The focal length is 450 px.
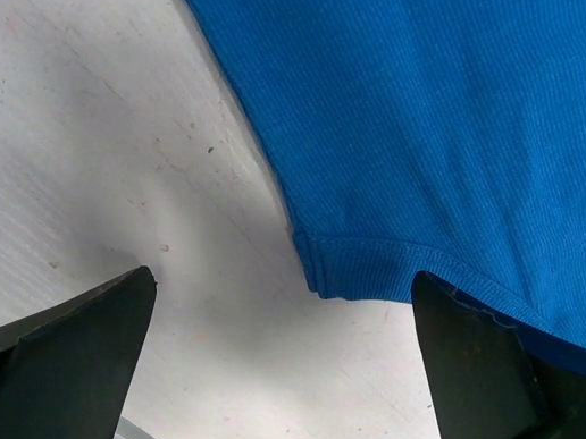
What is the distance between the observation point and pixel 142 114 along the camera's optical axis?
5.28 inches

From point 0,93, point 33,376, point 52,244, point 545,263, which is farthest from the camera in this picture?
point 545,263

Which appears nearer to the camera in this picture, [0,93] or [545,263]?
[0,93]

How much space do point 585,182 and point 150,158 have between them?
6.07 inches

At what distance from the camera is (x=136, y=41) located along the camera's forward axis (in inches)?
4.95

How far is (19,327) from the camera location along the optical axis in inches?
3.70

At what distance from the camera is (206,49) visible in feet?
0.422

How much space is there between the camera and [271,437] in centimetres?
20.1

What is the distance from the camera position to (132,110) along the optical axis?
5.25 inches

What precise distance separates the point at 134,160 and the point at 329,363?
0.368 feet

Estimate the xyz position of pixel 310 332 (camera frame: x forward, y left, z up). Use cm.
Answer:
(17.7, -0.7, -4.6)

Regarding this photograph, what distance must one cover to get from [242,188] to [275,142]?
0.019m

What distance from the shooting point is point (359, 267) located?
0.542 ft

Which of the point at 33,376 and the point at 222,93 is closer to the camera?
the point at 33,376

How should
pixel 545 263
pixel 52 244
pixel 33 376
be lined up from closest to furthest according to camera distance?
pixel 33 376 < pixel 52 244 < pixel 545 263

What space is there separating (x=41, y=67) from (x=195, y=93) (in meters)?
0.043

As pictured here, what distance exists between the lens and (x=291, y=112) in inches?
5.38

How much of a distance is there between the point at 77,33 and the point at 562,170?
0.537 ft

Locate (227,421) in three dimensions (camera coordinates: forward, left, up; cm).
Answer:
(19.3, 2.9, -8.9)

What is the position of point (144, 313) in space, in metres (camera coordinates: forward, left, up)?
(0.141, 0.047, -0.030)

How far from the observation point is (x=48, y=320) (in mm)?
97

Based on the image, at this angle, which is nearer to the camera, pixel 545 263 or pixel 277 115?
pixel 277 115

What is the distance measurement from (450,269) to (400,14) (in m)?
0.093
